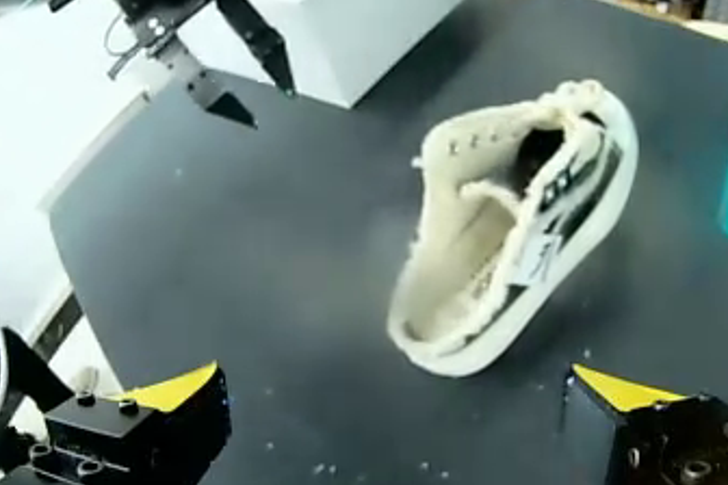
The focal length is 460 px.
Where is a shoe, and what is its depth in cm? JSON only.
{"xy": [514, 232], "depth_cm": 26.1}
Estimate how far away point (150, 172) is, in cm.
55.3
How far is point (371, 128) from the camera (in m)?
0.465
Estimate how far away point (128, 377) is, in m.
0.371
